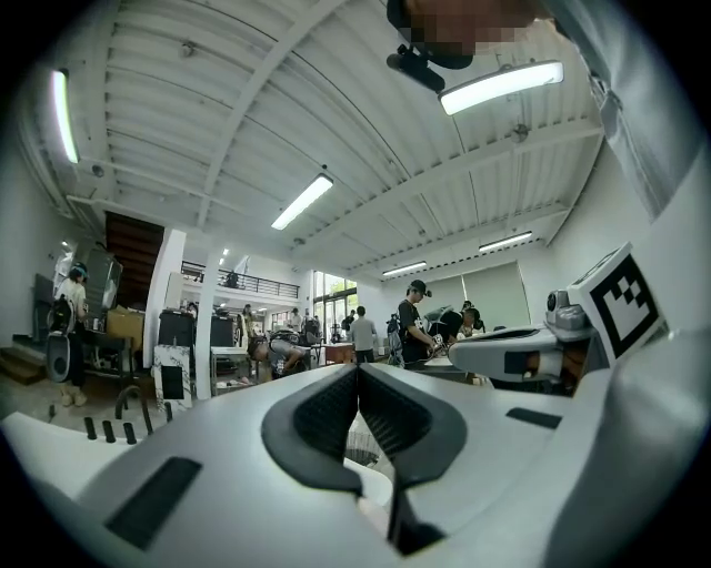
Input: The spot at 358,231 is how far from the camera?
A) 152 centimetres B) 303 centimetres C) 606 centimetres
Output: B
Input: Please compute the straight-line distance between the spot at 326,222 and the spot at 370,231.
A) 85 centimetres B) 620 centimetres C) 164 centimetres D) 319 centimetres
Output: A
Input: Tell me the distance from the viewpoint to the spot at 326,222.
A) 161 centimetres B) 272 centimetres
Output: B
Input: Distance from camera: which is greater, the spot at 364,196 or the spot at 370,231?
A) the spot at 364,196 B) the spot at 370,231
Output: B
